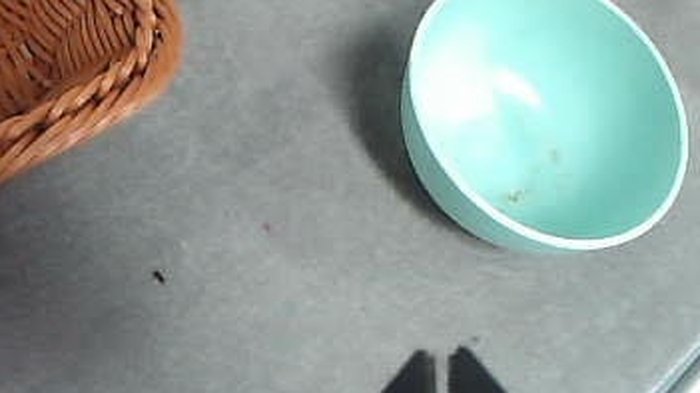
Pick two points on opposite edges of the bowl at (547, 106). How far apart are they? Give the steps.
Real span ≈ 11.7 cm
Edge pixels: (401, 109), (683, 109)
Apparent span = 683 - 401 = 282 px
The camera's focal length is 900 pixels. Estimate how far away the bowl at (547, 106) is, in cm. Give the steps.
Distance from the camera = focal length * real span / apparent span = 900 * 11.7 / 282 = 37.3 cm
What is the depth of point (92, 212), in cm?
32.0
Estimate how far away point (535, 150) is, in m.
0.399
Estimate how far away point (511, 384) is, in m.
0.356
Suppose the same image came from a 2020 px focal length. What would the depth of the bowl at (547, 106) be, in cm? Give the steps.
Distance from the camera = focal length * real span / apparent span = 2020 * 11.7 / 282 = 83.8 cm
